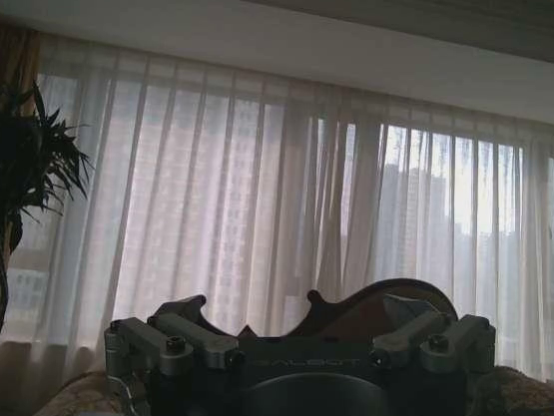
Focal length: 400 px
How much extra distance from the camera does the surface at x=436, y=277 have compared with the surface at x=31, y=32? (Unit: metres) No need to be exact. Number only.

0.4

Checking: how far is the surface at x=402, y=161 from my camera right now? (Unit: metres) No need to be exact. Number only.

2.8

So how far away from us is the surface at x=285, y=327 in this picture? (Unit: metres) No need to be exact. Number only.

2.5

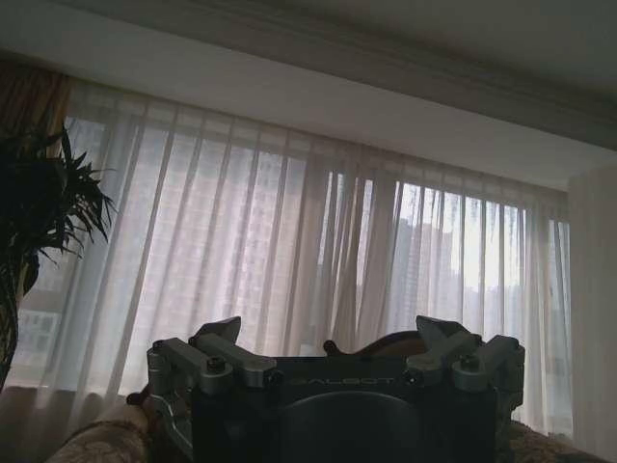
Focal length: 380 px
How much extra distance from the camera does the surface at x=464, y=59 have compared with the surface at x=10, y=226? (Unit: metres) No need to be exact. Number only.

0.4

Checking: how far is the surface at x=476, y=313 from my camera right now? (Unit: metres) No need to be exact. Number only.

2.8

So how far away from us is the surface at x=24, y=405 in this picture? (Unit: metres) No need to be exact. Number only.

2.1

